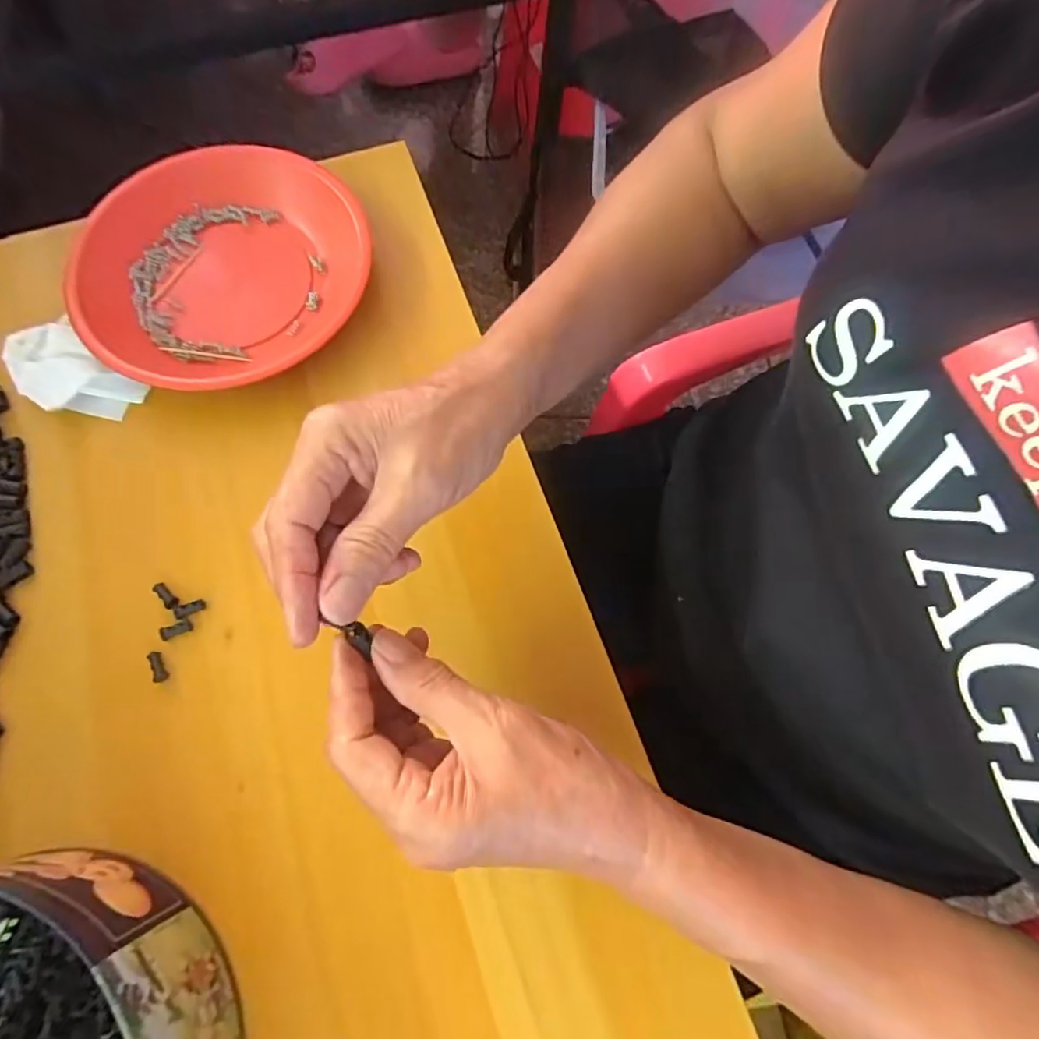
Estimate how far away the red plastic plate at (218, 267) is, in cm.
40.6
